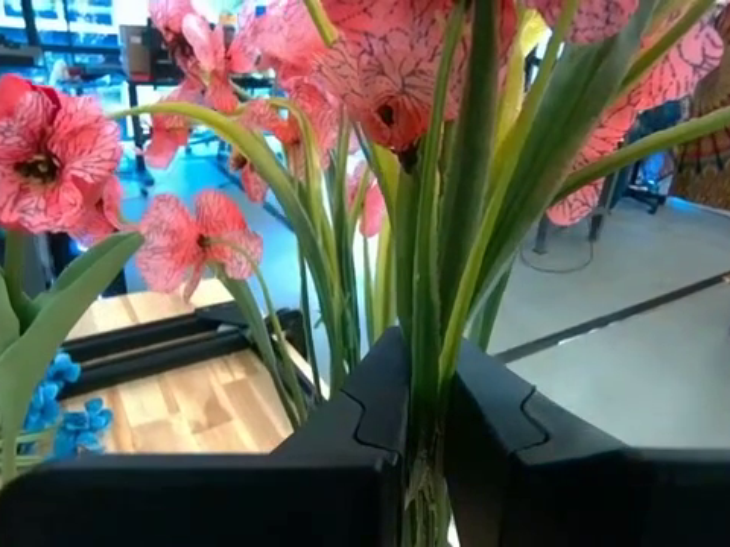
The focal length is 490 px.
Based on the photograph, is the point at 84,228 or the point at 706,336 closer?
the point at 84,228

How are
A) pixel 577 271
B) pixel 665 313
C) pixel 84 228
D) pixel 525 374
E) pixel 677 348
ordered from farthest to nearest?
1. pixel 577 271
2. pixel 665 313
3. pixel 677 348
4. pixel 525 374
5. pixel 84 228

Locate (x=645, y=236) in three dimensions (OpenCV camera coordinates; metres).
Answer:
(2.078, -0.276, 3.560)

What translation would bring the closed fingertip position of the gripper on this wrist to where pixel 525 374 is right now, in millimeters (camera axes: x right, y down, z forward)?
(638, 392, 1875)

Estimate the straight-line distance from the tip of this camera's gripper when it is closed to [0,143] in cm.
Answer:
11.6

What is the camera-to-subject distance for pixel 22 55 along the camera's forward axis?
237.3 cm

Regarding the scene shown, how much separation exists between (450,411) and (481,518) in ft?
0.060

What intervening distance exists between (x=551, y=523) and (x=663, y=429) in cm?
206.1

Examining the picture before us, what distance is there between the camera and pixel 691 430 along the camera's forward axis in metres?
1.732

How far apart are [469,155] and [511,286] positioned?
2725 mm

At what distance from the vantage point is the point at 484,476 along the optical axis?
6.8 cm

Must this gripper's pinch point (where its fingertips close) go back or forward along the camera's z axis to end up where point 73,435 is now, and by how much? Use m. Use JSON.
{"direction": "forward", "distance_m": 0.291}

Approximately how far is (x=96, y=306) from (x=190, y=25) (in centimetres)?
55.6

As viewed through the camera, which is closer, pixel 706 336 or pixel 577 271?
pixel 706 336

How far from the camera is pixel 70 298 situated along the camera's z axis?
6.47 inches

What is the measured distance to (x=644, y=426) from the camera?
174.4 centimetres

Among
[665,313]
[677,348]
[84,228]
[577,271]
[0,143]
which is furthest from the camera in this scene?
[577,271]

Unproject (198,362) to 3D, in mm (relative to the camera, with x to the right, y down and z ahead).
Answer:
(-179, 96, 539)

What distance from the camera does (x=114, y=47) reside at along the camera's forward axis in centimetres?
355.4

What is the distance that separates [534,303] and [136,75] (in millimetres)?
3078

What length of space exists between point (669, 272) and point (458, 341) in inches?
135.61

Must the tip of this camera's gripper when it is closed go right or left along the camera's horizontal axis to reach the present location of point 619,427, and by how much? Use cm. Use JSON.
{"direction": "right", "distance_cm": 89.8}

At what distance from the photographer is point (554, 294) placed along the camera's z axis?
2641mm

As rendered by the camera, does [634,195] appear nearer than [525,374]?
No

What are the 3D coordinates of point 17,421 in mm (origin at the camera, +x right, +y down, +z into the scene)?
(-130, 55, 188)

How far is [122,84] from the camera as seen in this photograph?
3.640m

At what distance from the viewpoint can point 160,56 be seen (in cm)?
348.1
